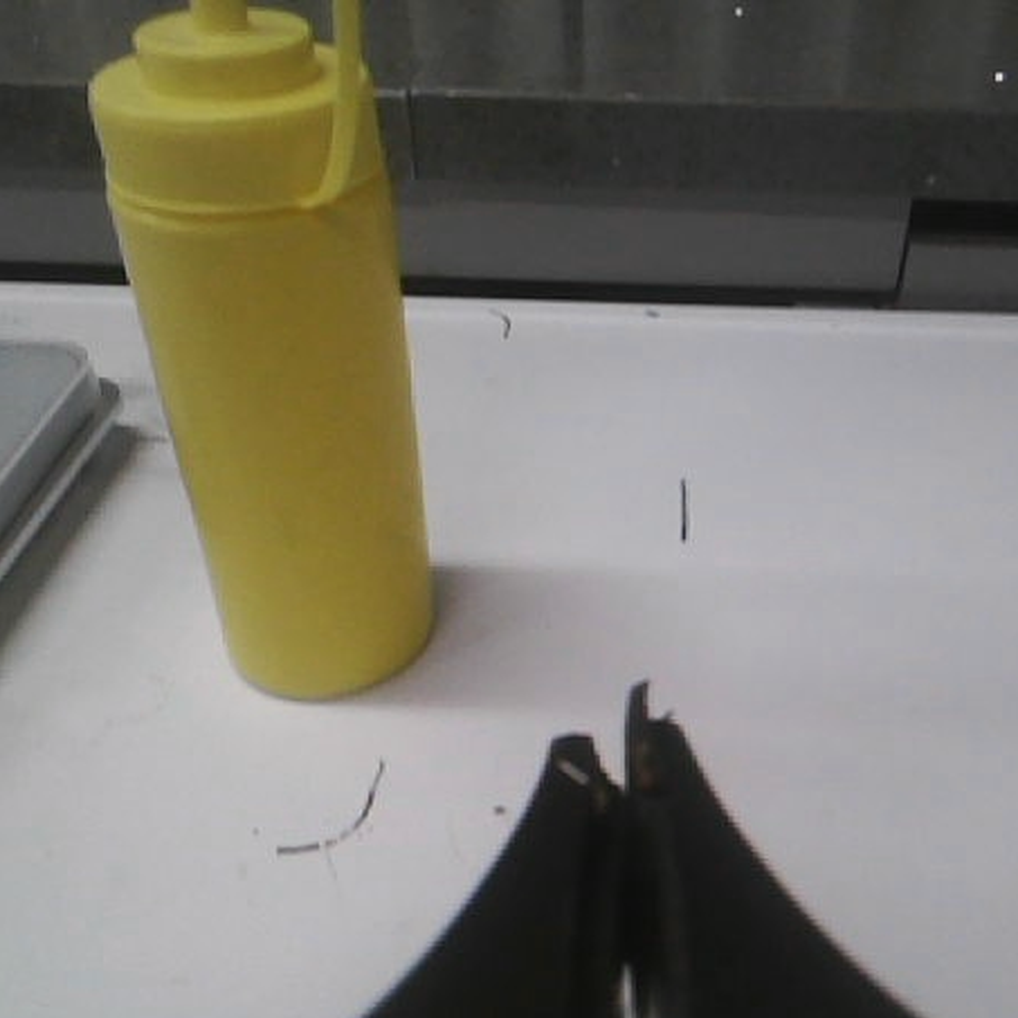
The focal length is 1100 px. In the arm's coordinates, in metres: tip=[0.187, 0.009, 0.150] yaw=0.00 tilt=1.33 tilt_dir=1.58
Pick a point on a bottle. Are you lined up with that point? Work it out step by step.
Bottle: pixel (282, 371)
Where the gripper would land if it went straight down: below the picture
Error right in the picture ≈ -0.079 m
Error up in the picture ≈ 0.155 m
Picture right, in the arm's axes = (cos(yaw), sin(yaw)) = (cos(0.00), sin(0.00)) = (1.000, 0.000)
Picture up, in the arm's axes = (-sin(yaw), cos(yaw)) = (0.000, 1.000)
Move = error right × picture right + error up × picture up = -0.079 × (1.000, 0.000) + 0.155 × (0.000, 1.000) = (-0.079, 0.155) m
Goal = tip + move = (0.187, 0.009) + (-0.079, 0.155) = (0.108, 0.164) m
Distance to move = √((-0.079)² + 0.155²) = 0.174 m
Lined up (within 0.02 m)? 0.174 ≥ 0.02, so no
